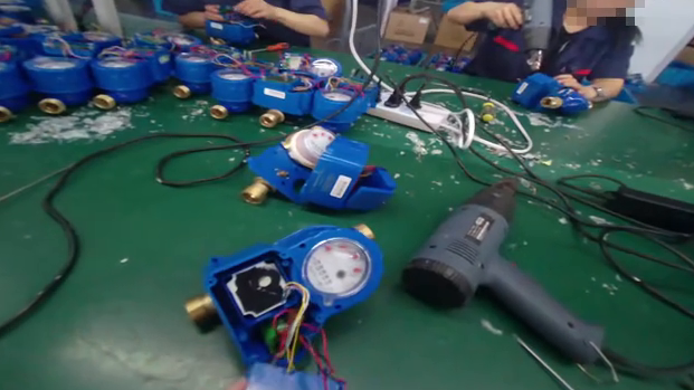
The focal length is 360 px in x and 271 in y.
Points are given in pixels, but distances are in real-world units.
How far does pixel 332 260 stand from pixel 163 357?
169mm

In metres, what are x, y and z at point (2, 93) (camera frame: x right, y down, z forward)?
(-0.546, -0.216, 0.548)

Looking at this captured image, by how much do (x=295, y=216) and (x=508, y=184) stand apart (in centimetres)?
31.2

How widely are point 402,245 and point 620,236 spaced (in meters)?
0.27

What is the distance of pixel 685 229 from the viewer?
55.2 cm

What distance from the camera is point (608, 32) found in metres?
0.96

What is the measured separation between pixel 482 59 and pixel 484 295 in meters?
1.20

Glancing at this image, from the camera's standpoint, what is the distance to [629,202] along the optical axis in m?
0.56

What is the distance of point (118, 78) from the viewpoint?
0.59 metres

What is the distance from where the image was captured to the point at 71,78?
22.60 inches

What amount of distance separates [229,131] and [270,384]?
49.3cm

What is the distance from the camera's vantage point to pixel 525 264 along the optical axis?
0.47m

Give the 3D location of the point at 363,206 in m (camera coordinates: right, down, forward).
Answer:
(0.022, 0.016, 0.470)

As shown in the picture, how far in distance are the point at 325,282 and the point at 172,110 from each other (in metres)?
0.56

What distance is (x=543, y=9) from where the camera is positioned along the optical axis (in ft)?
2.67

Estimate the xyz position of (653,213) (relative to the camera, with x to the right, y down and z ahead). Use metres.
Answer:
(0.479, 0.036, 0.563)

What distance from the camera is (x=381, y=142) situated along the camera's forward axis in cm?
66.0

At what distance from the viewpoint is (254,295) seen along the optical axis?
12.37 inches
